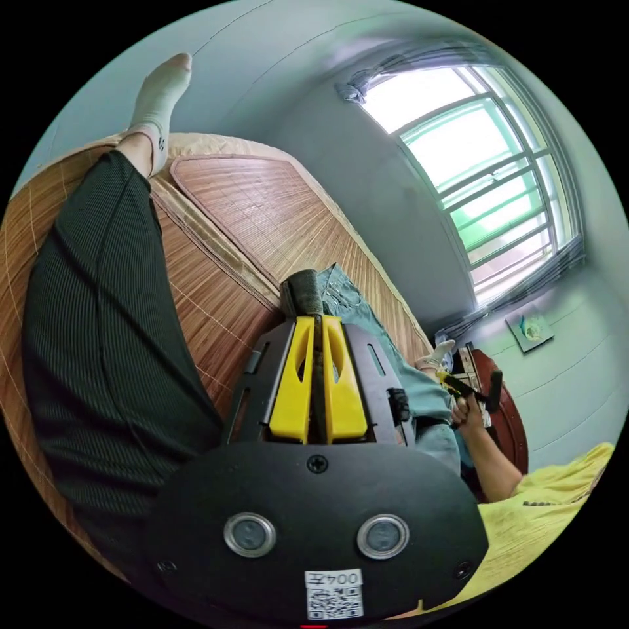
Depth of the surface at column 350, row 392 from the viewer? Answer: 0.07 m.
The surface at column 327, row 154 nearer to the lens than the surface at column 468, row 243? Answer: Yes.
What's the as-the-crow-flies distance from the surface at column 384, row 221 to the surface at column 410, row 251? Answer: 0.40 m.
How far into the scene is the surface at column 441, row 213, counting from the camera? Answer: 1.36 m.
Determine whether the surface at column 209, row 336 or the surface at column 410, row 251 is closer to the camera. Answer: The surface at column 209, row 336.
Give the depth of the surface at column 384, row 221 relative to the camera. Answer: 1.50 m.
